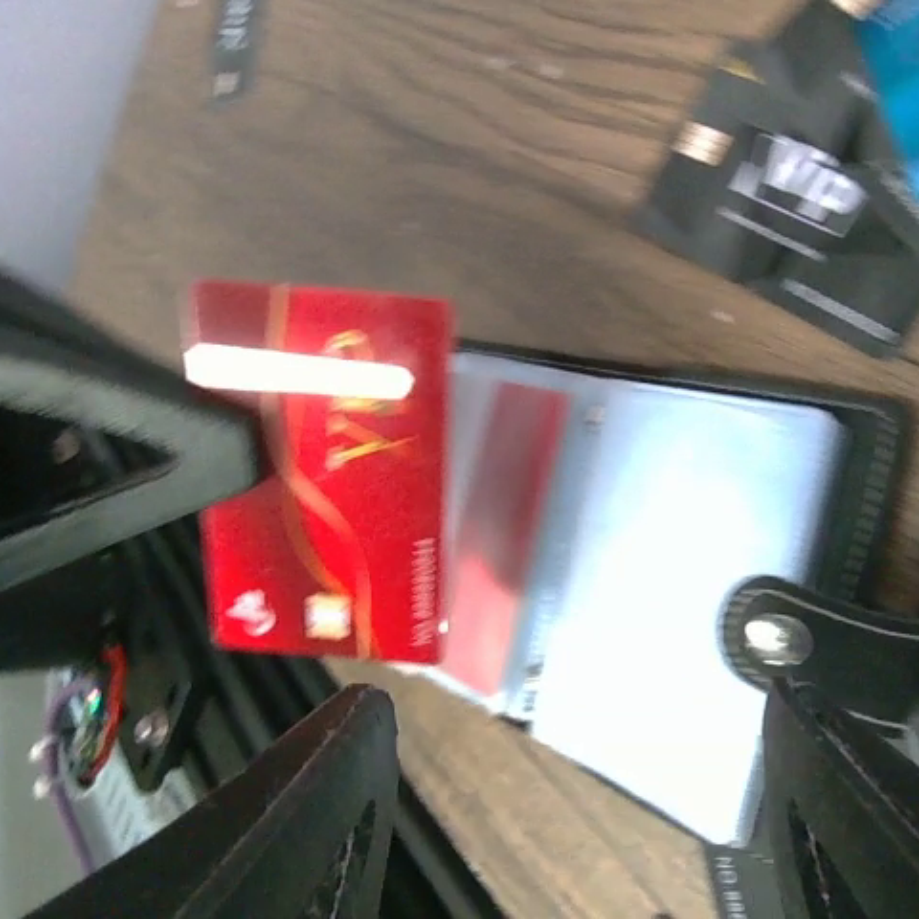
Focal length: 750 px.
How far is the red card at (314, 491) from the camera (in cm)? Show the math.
Real size: about 8.2 cm
Edge pixels: (310, 655), (320, 287)
Apparent size = sqrt((320 - 310)^2 + (655 - 287)^2) = 368 px
Distance = focal length * real size / apparent size = 750 * 8.2 / 368 = 16.7 cm
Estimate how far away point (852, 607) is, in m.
0.133
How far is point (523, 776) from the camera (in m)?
0.207
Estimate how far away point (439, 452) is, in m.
0.156
